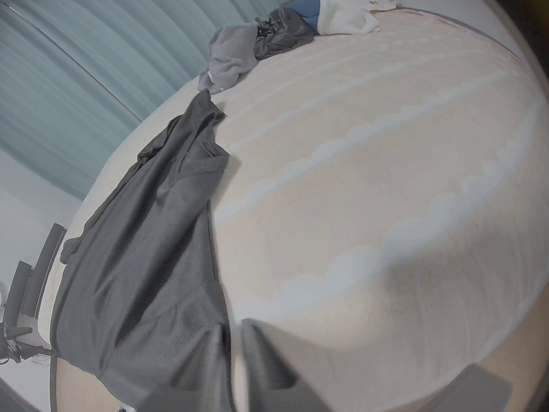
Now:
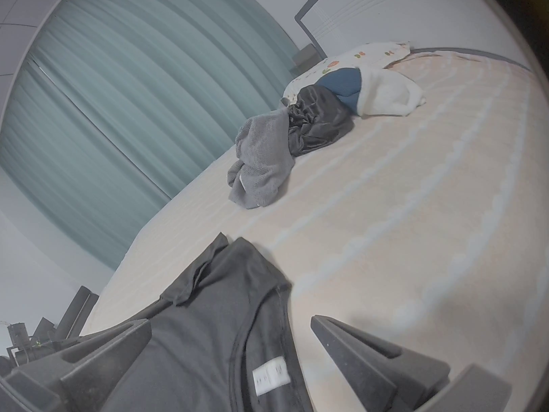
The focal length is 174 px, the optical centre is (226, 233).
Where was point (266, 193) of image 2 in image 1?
[227, 76]
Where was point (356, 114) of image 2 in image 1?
[318, 33]
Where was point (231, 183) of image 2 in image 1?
[201, 79]
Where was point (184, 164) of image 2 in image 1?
[158, 86]
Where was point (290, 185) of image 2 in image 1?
[248, 75]
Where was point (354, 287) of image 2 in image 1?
[276, 101]
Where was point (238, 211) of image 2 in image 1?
hidden
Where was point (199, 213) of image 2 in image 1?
[170, 114]
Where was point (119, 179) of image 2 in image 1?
[89, 105]
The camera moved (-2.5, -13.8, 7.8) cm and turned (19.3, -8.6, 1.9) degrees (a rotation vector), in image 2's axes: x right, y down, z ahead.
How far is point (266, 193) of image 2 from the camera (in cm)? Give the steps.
Match in image 1: (227, 76)
Lens distortion: too large to triangulate
Estimated depth ~ 28.2 cm
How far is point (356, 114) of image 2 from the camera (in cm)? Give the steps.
Match in image 1: (318, 33)
Lens distortion: too large to triangulate
Estimated depth ~ 26.4 cm
